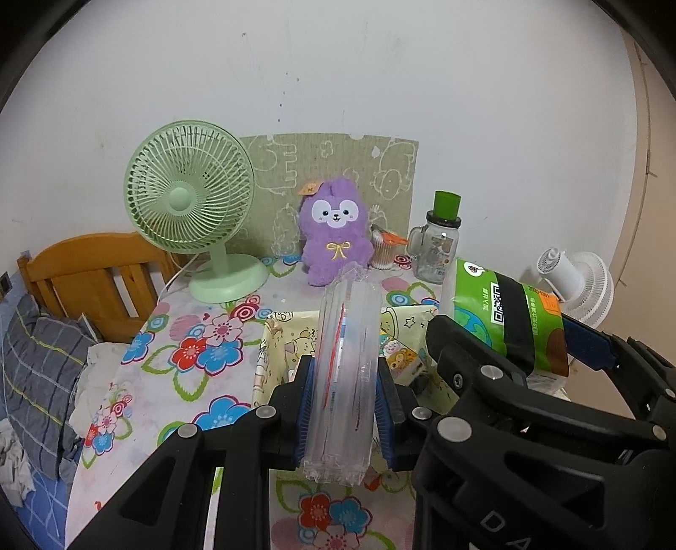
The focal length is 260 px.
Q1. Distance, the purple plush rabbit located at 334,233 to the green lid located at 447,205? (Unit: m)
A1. roughly 0.221m

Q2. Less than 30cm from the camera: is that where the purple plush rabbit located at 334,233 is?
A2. no

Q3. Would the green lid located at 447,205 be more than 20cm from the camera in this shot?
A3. yes

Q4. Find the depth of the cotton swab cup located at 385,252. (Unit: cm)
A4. roughly 54.0cm

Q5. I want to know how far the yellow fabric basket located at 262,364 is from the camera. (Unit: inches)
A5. roughly 8.5in

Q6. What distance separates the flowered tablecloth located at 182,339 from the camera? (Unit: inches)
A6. roughly 14.3in

